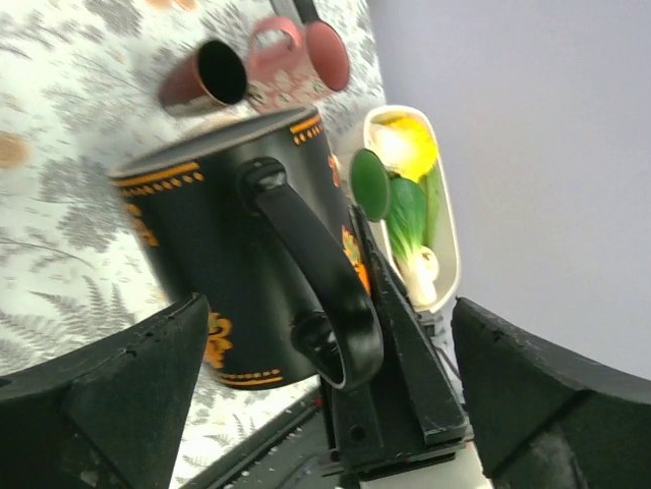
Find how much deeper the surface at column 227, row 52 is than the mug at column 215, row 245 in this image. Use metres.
Roughly 0.273 metres farther from the camera.
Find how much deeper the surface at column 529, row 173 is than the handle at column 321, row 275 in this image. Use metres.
Roughly 0.629 metres farther from the camera.
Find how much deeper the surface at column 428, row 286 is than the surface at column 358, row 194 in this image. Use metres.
Roughly 0.211 metres farther from the camera.
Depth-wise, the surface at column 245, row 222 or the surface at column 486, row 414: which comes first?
I'd say the surface at column 486, row 414.
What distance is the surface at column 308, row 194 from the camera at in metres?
Somewhere near 0.187 metres.
